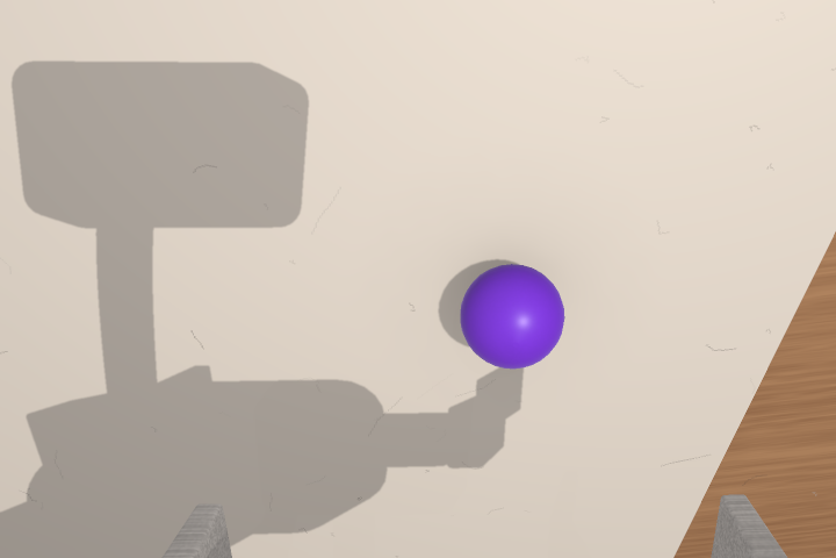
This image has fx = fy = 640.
lateral and vertical end effector move to the ball ... 12 mm right, then 20 mm up
nearer to end effector the surface at (585, 386) vs the surface at (74, 352) ... The surface at (585, 386)
end effector lateral offset to the surface at (480, 496) ... 2 mm right
end effector approach distance the ball ... 66 mm
